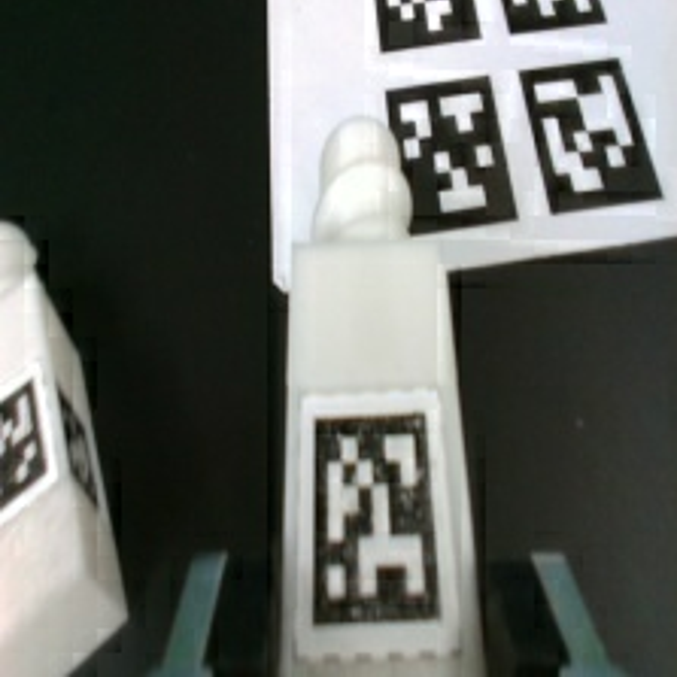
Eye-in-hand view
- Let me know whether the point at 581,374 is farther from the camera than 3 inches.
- yes
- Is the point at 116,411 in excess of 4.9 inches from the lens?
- yes
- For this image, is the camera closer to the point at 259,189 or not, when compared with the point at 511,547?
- no
